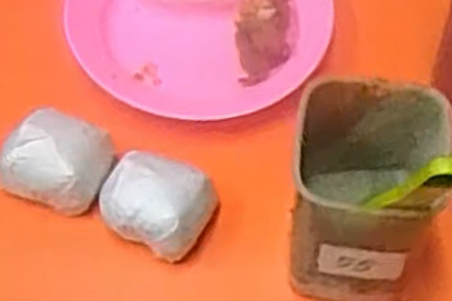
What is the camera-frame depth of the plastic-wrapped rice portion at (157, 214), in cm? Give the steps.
Edge pixels: (108, 176), (207, 229)
True size across the view ≈ 8.1 cm
Size in pixels = √((207 − 108)² + (229 − 176)²) = 112 px
Focal length ≈ 900 px
Distance from the camera = focal length × true size ÷ size in pixels = 900 × 8.1 ÷ 112 = 65.1 cm
